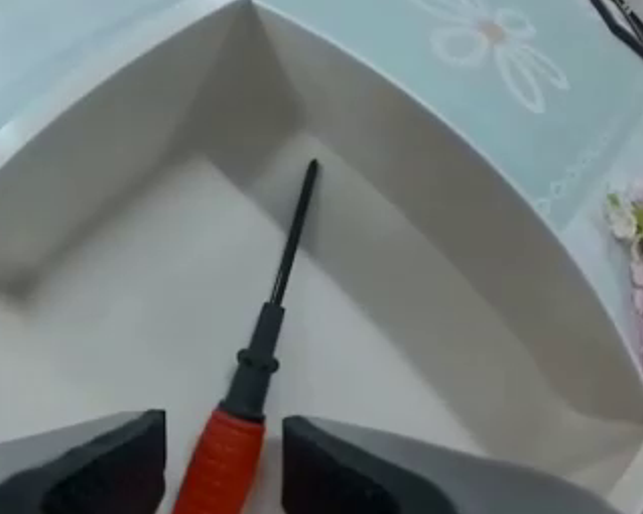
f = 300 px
Is the point at (186, 265) in excess of 200 millimeters from the lens? Write 1 for yes and 0 for no.
Answer: 0
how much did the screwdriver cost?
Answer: Can't tell its price from the photo.
Where along the depth axis is the open white box at (91, 103), counting from the camera?
Answer: ~80 millimeters
What's the range from the camera to the screwdriver at (220, 484)?
Answer: ~83 millimeters
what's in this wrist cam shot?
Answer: A screwdriver with a red-orange handle and dark shaft lies in an open white box between the gripper's jaws, with a pale blue flower-patterned surface behind.
